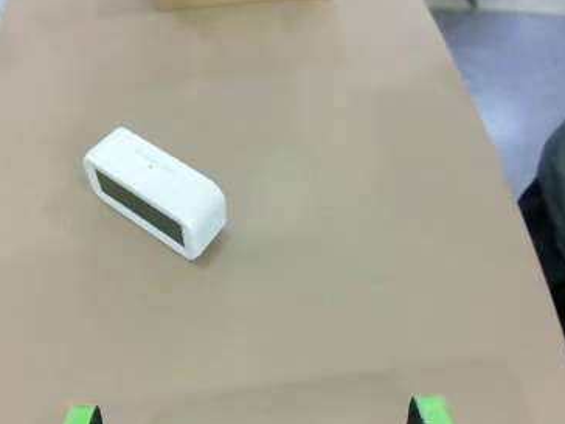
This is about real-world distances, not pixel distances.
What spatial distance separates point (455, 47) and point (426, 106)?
1.583 m

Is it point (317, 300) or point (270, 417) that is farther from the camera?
point (317, 300)

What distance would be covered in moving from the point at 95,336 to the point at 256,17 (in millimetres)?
457

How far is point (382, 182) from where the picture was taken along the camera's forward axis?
58.4 cm

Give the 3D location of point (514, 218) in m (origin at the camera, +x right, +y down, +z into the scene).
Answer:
(0.247, 0.004, 0.571)

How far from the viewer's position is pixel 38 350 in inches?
18.46

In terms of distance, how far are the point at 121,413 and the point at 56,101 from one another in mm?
378

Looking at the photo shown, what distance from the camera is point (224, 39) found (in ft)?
2.268

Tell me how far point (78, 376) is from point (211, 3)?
1.668ft

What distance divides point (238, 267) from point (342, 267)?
0.097 meters

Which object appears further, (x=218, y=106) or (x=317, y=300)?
(x=218, y=106)

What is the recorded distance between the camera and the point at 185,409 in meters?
0.450

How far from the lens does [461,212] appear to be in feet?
1.872

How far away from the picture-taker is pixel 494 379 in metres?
0.476

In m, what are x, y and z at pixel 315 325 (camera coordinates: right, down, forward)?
(0.030, 0.100, 0.497)

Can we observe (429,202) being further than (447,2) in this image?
No

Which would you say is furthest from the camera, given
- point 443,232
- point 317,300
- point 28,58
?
point 28,58

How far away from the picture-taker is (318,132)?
0.616 m

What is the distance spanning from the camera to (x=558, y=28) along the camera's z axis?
2.227 m

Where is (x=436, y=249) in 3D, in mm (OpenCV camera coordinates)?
(153, 35, 545)

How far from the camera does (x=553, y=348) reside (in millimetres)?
493

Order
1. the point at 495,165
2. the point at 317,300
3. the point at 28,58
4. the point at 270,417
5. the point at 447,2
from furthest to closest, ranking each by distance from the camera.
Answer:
the point at 447,2, the point at 28,58, the point at 495,165, the point at 317,300, the point at 270,417

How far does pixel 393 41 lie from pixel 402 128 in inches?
5.97
